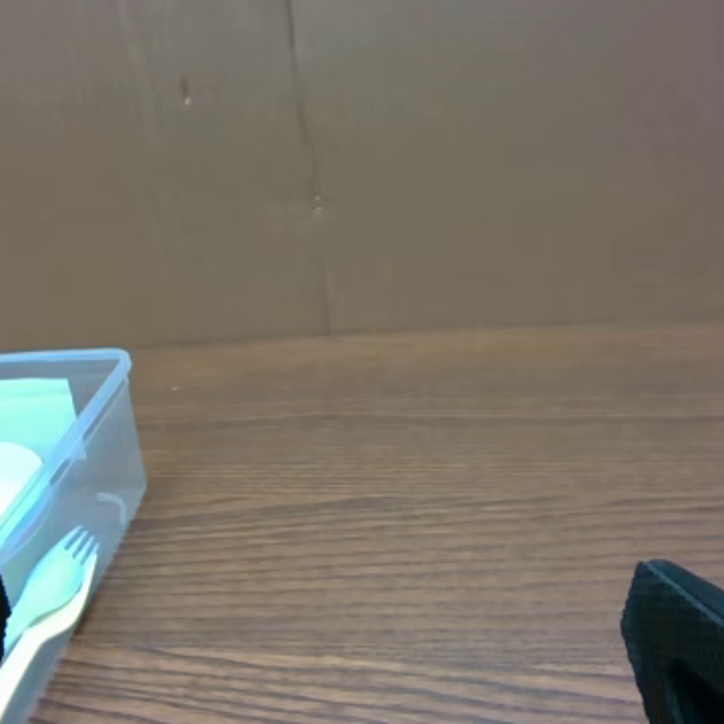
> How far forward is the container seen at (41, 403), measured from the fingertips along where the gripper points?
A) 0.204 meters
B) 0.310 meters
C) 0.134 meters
B) 0.310 meters
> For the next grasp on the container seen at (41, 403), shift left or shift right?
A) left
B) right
A) left
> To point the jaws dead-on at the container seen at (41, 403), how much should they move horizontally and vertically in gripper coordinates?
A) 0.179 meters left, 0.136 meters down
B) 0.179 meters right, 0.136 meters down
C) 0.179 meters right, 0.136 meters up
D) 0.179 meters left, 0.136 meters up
A) 0.179 meters left, 0.136 meters down
